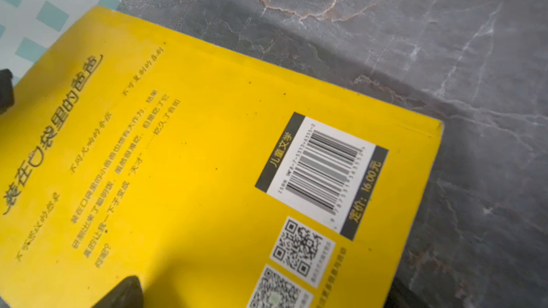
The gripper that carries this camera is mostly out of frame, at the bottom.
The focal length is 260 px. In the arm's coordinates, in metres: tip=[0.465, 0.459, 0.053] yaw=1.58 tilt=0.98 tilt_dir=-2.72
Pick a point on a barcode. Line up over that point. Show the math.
Barcode: pixel (322, 172)
Going straight down, the gripper lands at: (262, 296)
Offset right in the image ≈ 0.026 m
Offset up in the image ≈ 0.040 m
Image right, in the arm's axes = (cos(yaw), sin(yaw)) = (cos(1.58), sin(1.58)) = (-0.009, 1.000)
Image up, in the arm's axes = (-sin(yaw), cos(yaw)) = (-1.000, -0.009)
Move = offset right * image right + offset up * image up = 0.026 * (-0.009, 1.000) + 0.040 * (-1.000, -0.009) = (-0.040, 0.026) m
Target = tip + move = (0.465, 0.459) + (-0.040, 0.026) = (0.425, 0.485) m
Length of the move = sqrt((-0.040)^2 + 0.026^2) = 0.048 m
Lined up before moving (within 0.02 m)? 0.048 >= 0.02, so no
